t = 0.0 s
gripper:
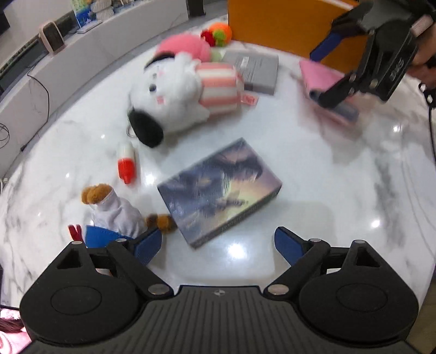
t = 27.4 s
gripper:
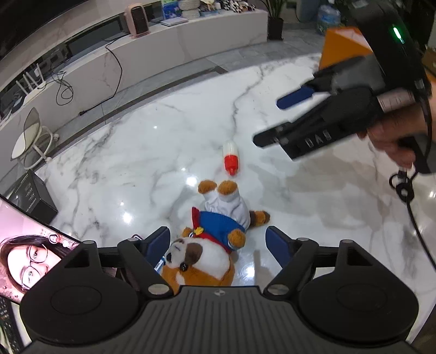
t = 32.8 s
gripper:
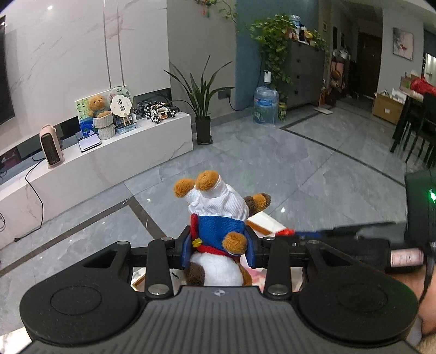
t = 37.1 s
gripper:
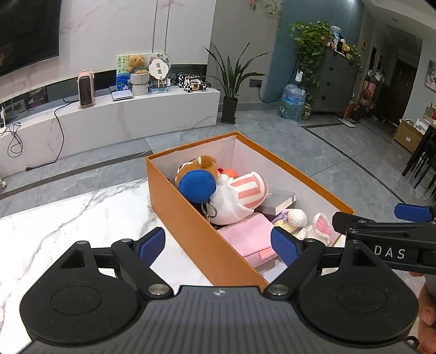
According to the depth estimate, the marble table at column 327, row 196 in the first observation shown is 20.1 centimeters from the camera.
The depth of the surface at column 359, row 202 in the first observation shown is 19.7 centimeters.
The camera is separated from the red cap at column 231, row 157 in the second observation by 24.3 centimeters.
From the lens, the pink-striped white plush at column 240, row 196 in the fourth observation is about 29.7 centimeters away.
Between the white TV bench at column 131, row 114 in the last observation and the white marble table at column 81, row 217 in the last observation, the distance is 107.5 centimeters.
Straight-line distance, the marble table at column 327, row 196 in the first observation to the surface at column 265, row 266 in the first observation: 10.2 centimeters.
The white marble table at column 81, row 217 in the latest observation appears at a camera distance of 32.9 centimeters.
